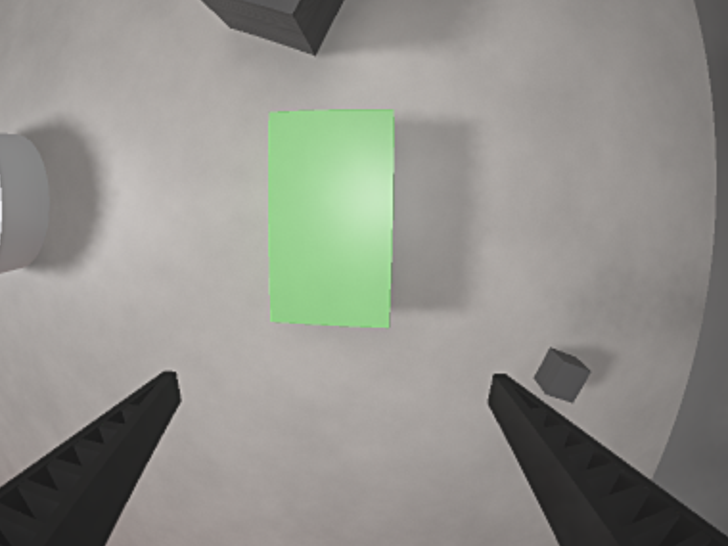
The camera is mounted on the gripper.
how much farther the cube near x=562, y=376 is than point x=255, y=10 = 55 millimeters.
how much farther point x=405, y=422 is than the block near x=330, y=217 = 56 millimeters.
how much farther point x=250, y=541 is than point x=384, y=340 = 47 millimeters.
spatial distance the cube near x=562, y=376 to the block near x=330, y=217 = 158 millimeters.
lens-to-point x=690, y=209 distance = 199 millimeters.
